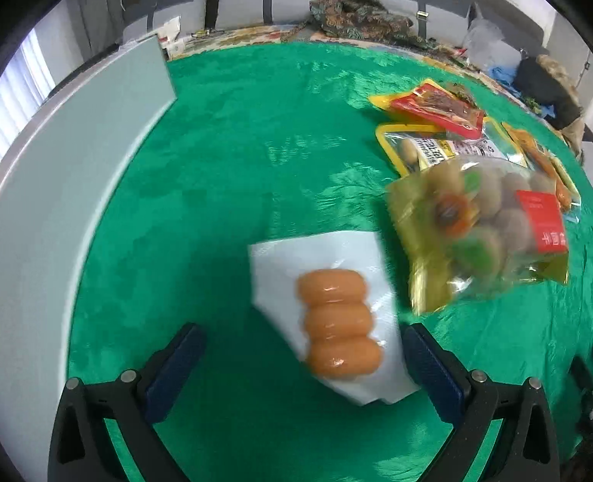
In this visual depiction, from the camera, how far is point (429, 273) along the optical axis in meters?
0.098

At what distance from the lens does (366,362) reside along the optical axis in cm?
8.9

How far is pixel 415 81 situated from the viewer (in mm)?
250

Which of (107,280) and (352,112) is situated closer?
(107,280)

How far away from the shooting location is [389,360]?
0.322ft

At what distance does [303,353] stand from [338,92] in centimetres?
24.8

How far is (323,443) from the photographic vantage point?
0.083 meters

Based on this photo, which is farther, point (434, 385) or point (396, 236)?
point (396, 236)

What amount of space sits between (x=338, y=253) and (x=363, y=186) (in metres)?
0.057

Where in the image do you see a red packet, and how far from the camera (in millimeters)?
[440,105], 164 millimeters

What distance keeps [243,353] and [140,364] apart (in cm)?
6.6

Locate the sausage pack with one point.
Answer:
[339,322]

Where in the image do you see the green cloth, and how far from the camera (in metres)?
(229,176), 0.160 metres

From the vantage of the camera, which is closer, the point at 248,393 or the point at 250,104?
the point at 248,393

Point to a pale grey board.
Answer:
(69, 192)

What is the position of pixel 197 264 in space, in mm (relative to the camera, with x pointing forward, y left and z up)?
(129, 57, -13)

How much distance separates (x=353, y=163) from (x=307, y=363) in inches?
5.33

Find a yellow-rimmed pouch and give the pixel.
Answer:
[444, 150]

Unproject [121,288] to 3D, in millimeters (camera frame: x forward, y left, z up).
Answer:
(122, 115, -29)

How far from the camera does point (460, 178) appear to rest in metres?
0.089

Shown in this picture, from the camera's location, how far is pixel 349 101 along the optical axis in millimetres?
208

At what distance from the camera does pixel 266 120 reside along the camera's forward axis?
0.628ft
